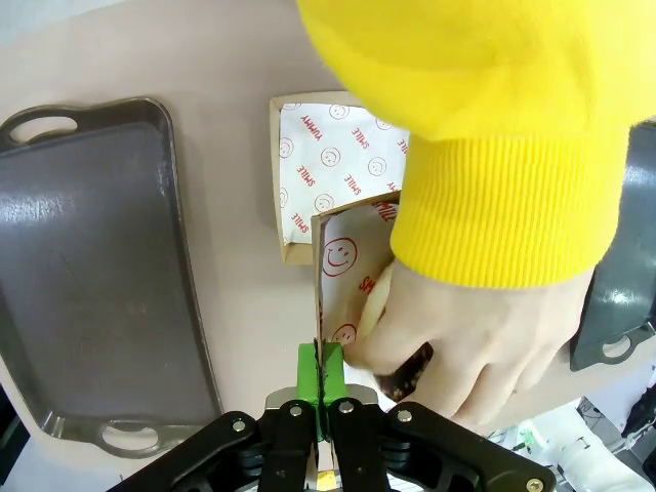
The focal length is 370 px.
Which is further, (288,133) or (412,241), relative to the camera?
(288,133)

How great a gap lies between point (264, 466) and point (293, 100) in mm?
282

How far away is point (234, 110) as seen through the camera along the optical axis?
0.998 feet

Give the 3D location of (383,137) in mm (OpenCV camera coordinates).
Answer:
(52, -104, 330)

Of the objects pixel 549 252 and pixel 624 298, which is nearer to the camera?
pixel 549 252

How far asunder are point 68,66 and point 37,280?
22.8cm

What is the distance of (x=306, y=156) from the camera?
1.073 feet

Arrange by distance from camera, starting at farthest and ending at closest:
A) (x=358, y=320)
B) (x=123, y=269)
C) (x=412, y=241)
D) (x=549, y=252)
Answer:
(x=123, y=269) → (x=358, y=320) → (x=412, y=241) → (x=549, y=252)

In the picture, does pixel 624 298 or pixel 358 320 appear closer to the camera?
pixel 358 320

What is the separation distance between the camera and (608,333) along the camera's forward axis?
476 mm

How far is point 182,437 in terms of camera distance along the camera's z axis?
1.304 ft

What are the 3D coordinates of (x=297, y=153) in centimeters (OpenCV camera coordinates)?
(-2.7, -8.7, 32.5)

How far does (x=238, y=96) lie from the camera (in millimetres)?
301

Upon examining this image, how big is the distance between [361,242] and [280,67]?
0.225 metres

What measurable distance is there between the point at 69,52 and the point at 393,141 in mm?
331

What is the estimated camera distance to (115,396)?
37.6cm

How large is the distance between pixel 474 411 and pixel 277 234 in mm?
243

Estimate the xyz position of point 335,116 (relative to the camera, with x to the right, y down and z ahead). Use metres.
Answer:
(0.007, -0.120, 0.318)

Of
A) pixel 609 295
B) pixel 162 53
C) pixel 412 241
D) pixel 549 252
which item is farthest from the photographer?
pixel 609 295

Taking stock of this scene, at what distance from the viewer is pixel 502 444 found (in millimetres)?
708

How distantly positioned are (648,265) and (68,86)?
822 mm

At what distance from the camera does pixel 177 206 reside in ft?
1.042

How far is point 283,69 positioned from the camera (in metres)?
0.299
